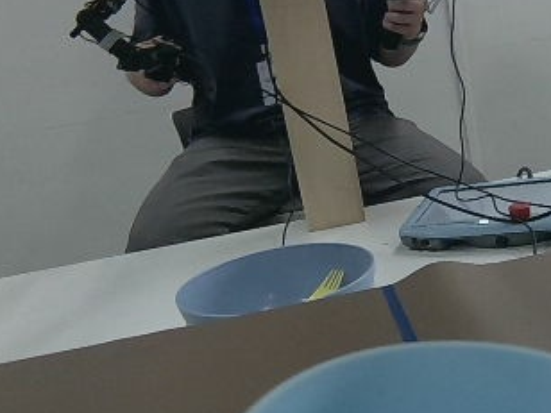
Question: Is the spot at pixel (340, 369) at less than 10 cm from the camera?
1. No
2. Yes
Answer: 1

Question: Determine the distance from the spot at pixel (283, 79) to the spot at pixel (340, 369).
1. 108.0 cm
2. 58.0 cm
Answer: 1

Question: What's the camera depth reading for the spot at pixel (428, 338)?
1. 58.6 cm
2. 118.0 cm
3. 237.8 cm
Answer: 1

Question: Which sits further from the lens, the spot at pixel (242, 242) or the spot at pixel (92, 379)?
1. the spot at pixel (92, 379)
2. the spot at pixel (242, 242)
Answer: 2

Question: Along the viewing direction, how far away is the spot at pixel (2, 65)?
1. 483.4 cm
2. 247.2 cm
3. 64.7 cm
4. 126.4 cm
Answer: 2

